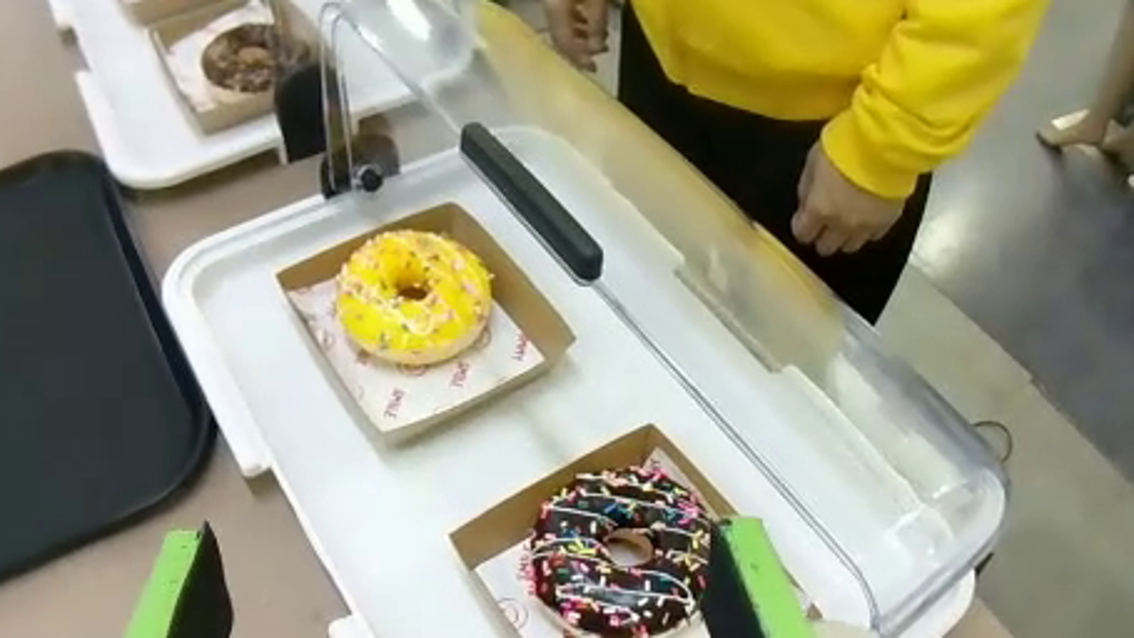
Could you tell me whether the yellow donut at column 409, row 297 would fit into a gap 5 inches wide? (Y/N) Y
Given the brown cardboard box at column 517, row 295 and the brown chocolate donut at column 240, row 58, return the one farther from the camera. The brown chocolate donut
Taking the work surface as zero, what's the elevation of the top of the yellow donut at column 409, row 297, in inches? Approximately 1.5 inches
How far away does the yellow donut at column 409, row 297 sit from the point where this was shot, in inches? Approximately 21.6 inches
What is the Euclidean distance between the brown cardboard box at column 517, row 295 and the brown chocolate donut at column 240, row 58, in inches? Approximately 13.4 inches
